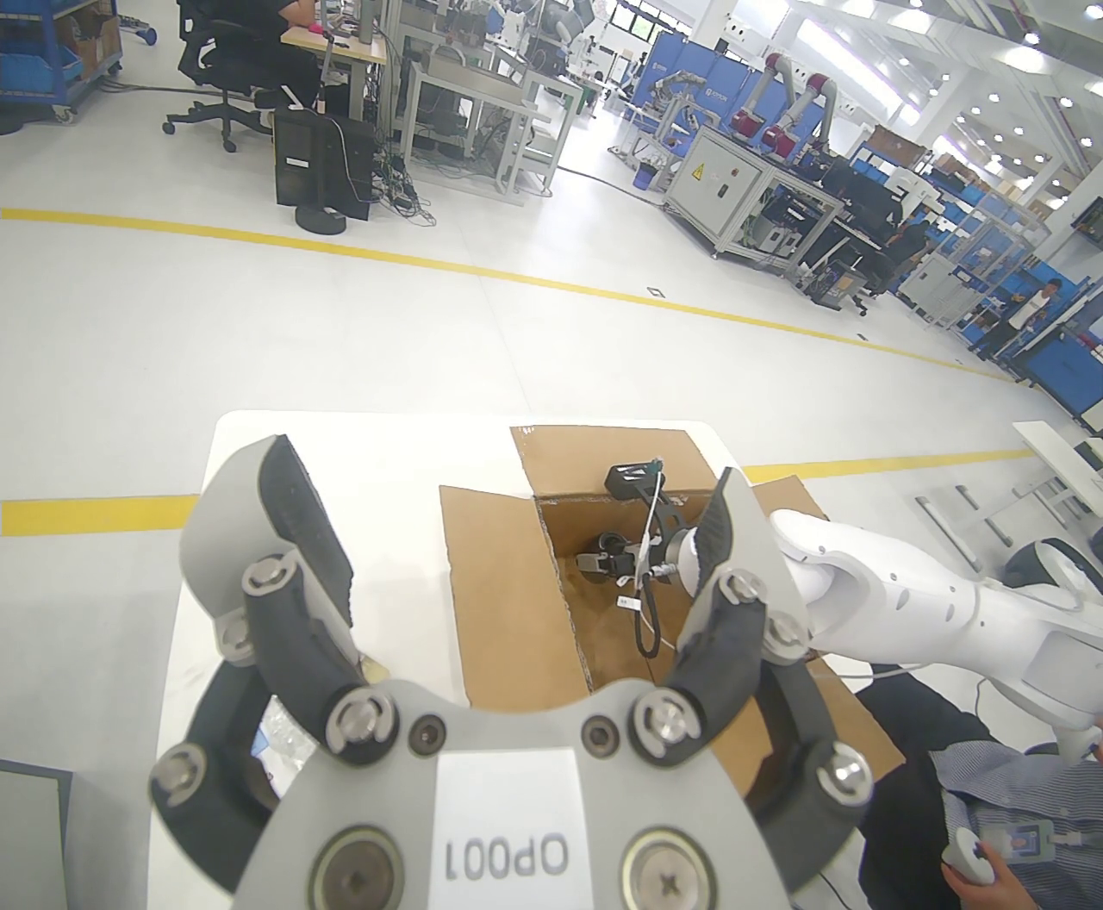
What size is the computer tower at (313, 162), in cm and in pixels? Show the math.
Physical size ≈ 47.3 cm
Endpoints: (276, 158), (373, 169)
Size in the image = √((373 - 276)² + (169 - 158)²) = 98 px
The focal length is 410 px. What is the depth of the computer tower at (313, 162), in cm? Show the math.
Distance from the camera = focal length · physical size / size in the image = 410 · 47.3 / 98 = 197.9 cm
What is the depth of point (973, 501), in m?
2.661
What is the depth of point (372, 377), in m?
1.586
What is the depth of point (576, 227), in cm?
332.9
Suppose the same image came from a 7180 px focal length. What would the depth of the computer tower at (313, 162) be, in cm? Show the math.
Distance from the camera = focal length · physical size / size in the image = 7180 · 47.3 / 98 = 3465.4 cm
